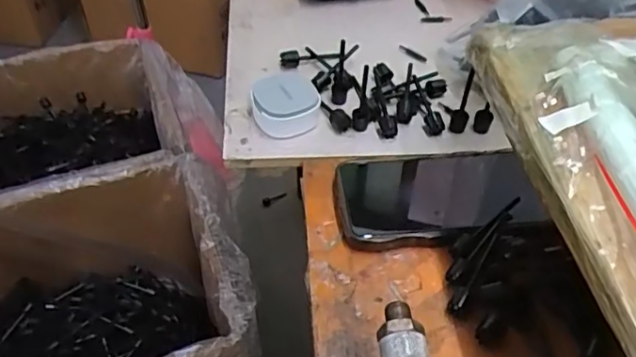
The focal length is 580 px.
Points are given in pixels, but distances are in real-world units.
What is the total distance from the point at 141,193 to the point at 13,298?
0.254 meters

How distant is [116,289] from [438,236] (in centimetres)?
66.2

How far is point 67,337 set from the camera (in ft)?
2.761

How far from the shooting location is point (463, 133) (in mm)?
501

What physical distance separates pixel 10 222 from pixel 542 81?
71.5 cm

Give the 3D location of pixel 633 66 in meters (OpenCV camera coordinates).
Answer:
(0.169, -0.060, 0.311)

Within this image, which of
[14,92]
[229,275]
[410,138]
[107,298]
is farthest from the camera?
[14,92]

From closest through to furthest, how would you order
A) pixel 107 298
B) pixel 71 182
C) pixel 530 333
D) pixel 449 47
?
pixel 530 333, pixel 449 47, pixel 71 182, pixel 107 298

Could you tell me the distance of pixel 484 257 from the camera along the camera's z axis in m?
0.389

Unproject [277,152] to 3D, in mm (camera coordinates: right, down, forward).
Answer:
(-34, -21, 477)

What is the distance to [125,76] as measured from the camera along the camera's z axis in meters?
1.072

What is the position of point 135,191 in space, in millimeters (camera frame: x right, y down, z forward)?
(-260, 18, 825)

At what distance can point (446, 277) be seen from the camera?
1.266 feet

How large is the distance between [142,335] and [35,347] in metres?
0.150

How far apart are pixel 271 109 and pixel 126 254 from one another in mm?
510

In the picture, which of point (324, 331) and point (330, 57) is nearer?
point (324, 331)

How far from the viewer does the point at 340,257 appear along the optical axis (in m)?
0.407

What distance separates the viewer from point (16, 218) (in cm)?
78.0

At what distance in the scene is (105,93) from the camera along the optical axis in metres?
1.073

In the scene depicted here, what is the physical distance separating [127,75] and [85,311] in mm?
439

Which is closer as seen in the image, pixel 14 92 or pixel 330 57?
pixel 330 57

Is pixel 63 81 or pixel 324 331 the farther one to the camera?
pixel 63 81

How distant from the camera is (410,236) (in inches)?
15.94
